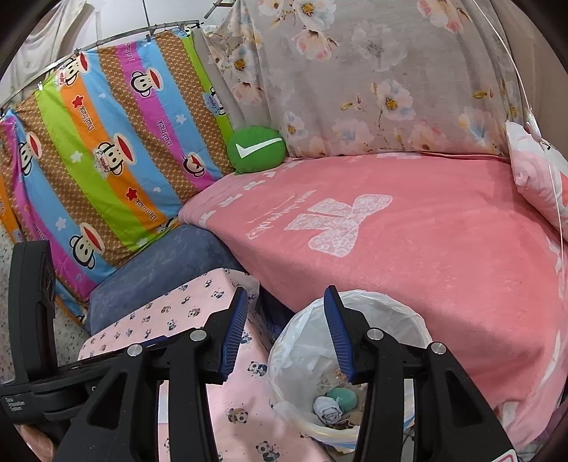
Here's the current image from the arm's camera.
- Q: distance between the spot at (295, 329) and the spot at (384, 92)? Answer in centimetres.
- Approx. 85.9 centimetres
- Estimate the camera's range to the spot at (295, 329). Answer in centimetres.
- Approx. 35.0 centimetres
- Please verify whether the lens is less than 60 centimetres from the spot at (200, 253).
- Nope
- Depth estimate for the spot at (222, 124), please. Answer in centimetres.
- Approx. 118.4 centimetres
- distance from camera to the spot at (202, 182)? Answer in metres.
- Approx. 1.182 metres
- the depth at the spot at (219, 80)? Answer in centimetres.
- Approx. 102.5 centimetres
